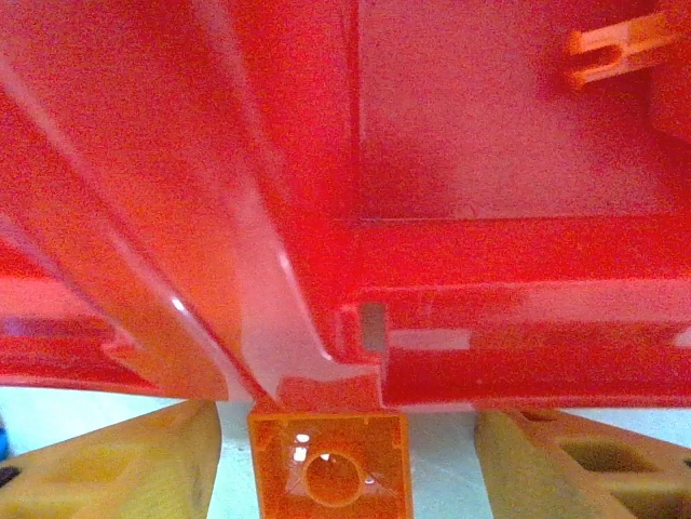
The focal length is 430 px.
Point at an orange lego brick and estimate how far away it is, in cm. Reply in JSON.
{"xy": [329, 470], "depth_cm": 8.6}
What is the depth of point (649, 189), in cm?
7.9
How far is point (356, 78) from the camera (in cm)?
7.8
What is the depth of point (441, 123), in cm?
7.9
